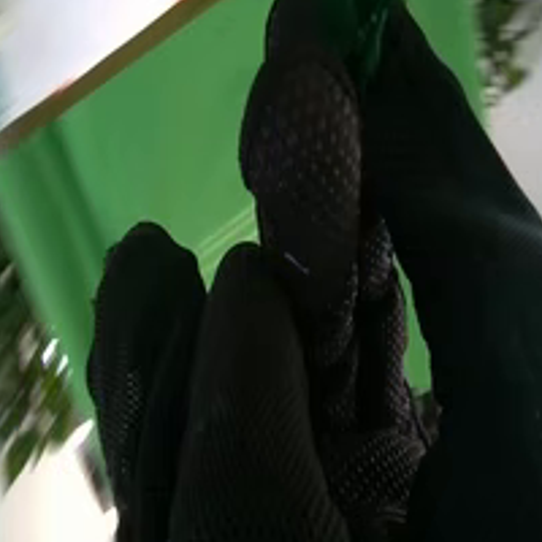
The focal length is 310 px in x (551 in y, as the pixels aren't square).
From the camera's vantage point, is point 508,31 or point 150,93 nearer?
point 150,93

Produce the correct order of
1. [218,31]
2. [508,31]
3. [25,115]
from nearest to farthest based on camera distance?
[25,115] < [218,31] < [508,31]

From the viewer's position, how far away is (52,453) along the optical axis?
8.716 feet

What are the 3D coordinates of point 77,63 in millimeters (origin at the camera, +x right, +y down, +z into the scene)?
(-210, -127, 334)

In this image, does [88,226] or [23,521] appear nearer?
[88,226]

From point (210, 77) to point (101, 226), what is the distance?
58.8 cm

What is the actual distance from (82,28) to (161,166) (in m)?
0.999

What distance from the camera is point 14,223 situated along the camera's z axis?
117.2 centimetres

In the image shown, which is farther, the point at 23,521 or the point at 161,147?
the point at 23,521

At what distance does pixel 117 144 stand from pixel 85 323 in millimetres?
429

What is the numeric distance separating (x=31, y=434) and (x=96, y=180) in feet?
6.359

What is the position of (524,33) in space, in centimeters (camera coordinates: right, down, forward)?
(204.4, -107.6, 234.3)

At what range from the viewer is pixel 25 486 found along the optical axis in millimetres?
2519

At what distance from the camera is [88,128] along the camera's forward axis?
1.235m

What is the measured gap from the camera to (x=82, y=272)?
4.182ft

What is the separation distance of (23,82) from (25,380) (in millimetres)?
2806

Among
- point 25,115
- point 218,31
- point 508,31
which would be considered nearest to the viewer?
point 25,115

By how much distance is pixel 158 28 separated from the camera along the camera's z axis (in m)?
0.374

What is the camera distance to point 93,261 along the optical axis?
1.303m

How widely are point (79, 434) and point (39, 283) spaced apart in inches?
82.72

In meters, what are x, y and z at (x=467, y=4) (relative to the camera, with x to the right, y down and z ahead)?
(0.736, -0.563, 1.094)

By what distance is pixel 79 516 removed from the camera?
287.1 cm

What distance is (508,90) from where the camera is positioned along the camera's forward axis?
259.8 centimetres
